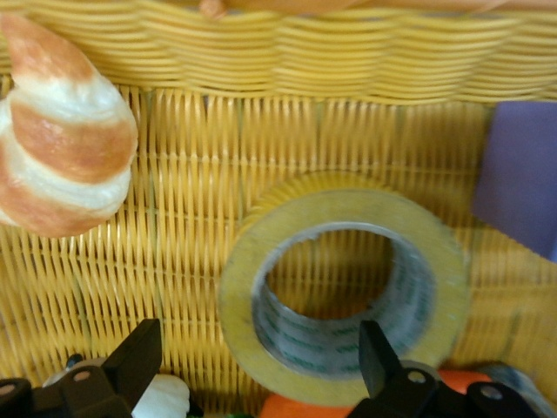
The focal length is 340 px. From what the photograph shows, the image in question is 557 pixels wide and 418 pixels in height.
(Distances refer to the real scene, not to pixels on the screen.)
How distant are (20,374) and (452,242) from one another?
25.6 cm

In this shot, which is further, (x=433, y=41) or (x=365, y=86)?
(x=365, y=86)

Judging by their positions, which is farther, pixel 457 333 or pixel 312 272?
pixel 312 272

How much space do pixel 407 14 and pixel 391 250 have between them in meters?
0.124

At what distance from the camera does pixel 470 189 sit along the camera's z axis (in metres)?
0.186

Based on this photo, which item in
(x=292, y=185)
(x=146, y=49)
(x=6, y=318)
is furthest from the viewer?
(x=6, y=318)

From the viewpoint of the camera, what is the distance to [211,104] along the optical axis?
175mm

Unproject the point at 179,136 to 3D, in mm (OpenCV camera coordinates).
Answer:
(-54, -41, 179)

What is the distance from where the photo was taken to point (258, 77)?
0.158 meters

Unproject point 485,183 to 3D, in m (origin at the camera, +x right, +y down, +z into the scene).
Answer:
(0.106, -0.015, 0.175)

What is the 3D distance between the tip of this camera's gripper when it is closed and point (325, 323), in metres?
0.057

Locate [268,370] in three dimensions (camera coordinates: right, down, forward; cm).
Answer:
(-0.6, 7.6, 16.3)

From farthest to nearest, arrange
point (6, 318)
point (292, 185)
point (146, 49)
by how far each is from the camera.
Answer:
1. point (6, 318)
2. point (292, 185)
3. point (146, 49)

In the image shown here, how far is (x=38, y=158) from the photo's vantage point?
0.428 feet

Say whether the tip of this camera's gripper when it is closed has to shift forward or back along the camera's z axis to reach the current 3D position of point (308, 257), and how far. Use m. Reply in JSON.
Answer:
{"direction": "forward", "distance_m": 0.034}

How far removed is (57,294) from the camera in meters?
0.202

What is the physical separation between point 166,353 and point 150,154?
0.126 meters

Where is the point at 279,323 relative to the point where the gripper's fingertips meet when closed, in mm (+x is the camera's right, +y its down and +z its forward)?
(9, 0, 24)

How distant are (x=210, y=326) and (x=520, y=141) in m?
0.194

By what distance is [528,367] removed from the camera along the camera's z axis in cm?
21.6

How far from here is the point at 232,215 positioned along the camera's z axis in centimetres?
19.0

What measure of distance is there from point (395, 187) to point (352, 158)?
1.17 inches

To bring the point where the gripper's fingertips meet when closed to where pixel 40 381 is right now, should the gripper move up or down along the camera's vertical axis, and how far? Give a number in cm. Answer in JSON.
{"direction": "down", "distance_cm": 4.4}

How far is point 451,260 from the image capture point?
5.75 inches

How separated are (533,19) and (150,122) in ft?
0.550

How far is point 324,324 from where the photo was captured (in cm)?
20.5

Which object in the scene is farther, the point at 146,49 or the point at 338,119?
the point at 338,119
